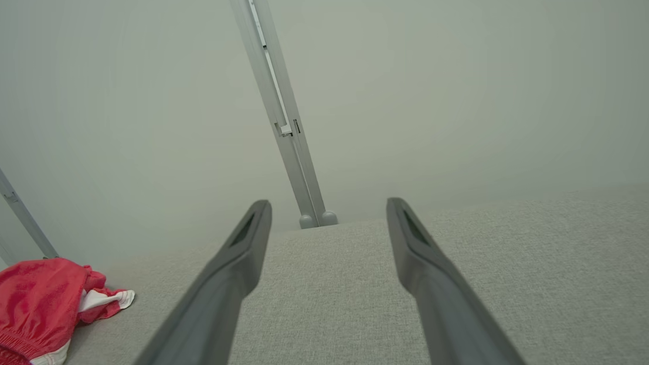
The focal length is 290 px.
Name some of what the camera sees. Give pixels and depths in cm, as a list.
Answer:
- garment [14,309]: 33.1 cm

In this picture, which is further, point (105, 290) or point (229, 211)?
point (229, 211)

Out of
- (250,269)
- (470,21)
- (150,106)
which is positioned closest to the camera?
(250,269)

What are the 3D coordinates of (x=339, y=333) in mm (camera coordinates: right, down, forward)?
(15, 141, 267)

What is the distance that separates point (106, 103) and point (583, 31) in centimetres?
110.9

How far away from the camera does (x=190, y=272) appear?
0.434 metres

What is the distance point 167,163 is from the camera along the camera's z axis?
80.7 centimetres

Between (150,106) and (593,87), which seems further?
(150,106)

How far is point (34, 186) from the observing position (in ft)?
3.061

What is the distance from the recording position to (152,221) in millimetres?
902

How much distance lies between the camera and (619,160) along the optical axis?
60.8 cm

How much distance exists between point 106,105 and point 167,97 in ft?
0.643

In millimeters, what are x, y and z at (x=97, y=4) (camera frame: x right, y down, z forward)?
(-548, -432, 669)

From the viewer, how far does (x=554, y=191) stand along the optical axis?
0.654 metres

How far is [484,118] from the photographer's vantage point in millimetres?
626

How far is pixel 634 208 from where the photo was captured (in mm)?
331

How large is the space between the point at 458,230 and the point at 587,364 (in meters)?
0.190

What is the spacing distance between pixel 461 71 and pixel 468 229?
0.383 m
